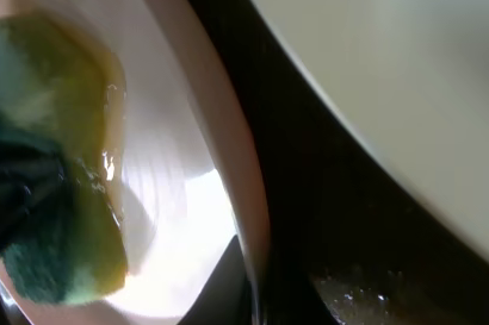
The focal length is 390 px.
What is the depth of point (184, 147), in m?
0.109
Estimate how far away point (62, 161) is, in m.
0.128
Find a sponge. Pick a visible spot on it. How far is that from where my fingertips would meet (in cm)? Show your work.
Where the fingertips would meet: pixel (259, 254), depth ≈ 9.5 cm
Sponge: pixel (26, 80), depth ≈ 11.9 cm
Ahead = object depth − fingertip depth = 11.9 − 9.5 = 2.4 cm
Right of the fingertips ≈ -7.2 cm
Down from the fingertips ≈ -4.5 cm
Straight-line distance = √(ahead² + right² + down²) = √(2.4² + (-7.2)² + (-4.5)²) = 8.8 cm
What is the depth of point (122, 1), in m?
0.105
